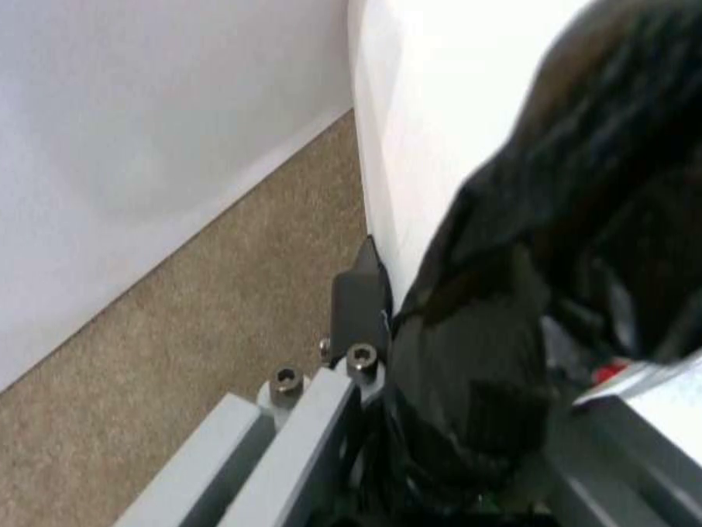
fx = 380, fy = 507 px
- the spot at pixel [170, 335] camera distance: 13.4 in.
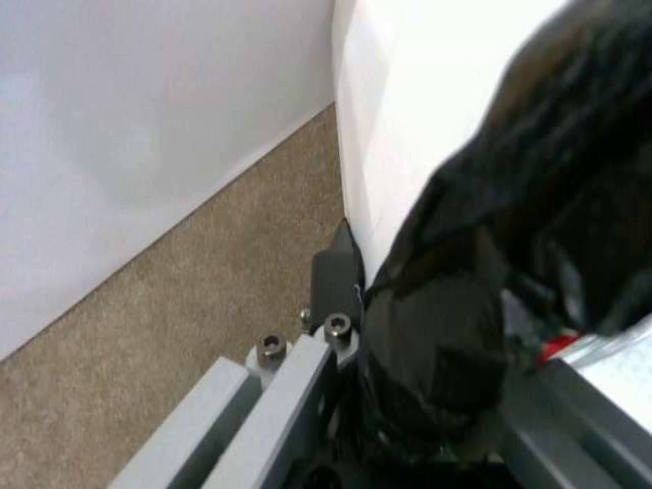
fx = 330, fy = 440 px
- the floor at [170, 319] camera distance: 12.8 in.
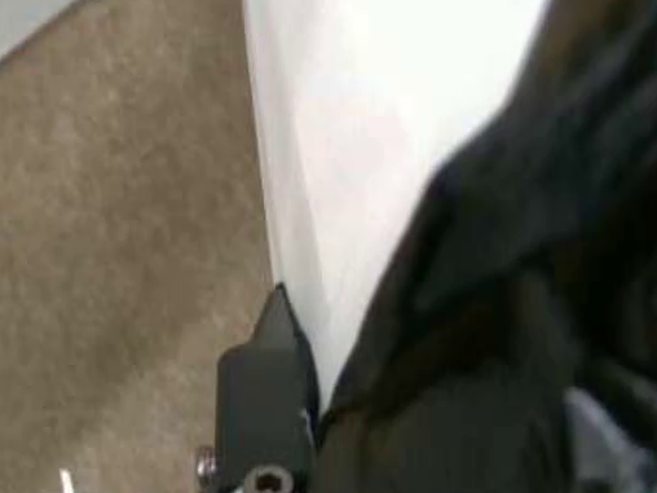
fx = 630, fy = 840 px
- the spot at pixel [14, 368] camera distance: 11.8 in.
